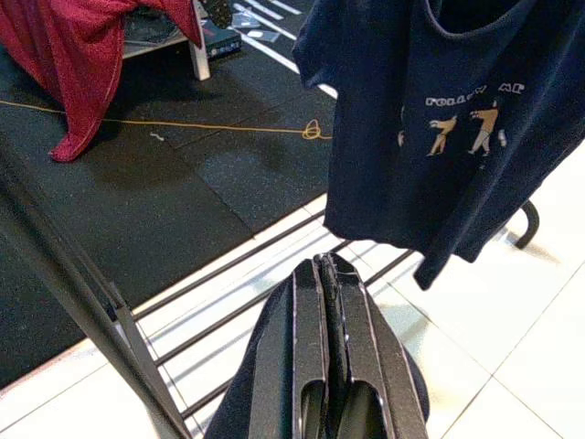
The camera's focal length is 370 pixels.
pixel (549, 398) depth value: 811 mm
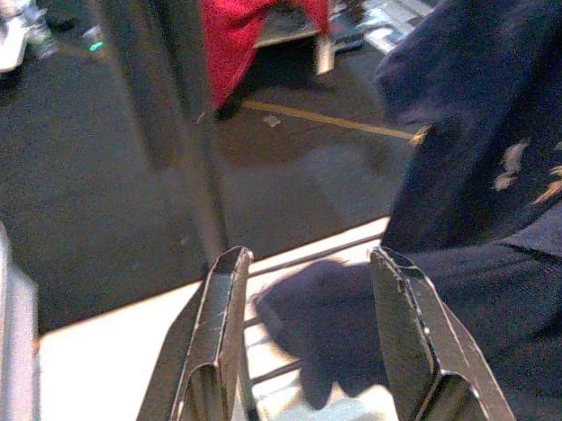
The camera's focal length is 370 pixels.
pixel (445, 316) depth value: 76 mm
